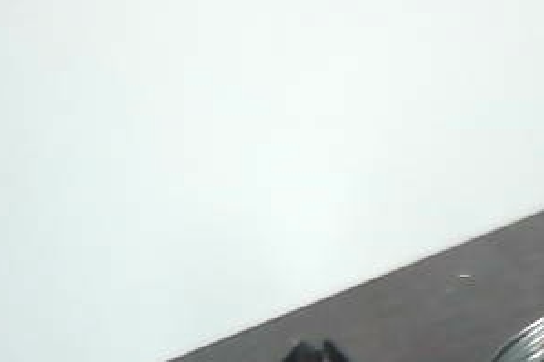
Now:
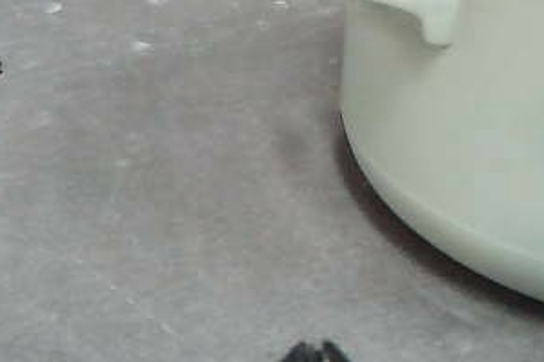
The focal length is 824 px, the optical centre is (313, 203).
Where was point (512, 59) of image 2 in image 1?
out of view
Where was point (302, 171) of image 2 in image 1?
out of view
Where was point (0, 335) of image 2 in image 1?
out of view
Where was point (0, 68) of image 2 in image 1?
out of view
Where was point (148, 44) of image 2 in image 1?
out of view
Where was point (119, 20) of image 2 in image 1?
out of view
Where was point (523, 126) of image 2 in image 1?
out of view
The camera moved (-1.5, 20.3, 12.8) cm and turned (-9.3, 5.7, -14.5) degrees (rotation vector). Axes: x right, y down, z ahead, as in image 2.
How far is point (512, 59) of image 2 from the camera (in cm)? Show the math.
Same point in image 1: out of view, so can't triangulate
Depth ~ 23.3 cm
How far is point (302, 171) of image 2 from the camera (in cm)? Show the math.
Same point in image 1: out of view, so can't triangulate
Depth ~ 37.0 cm
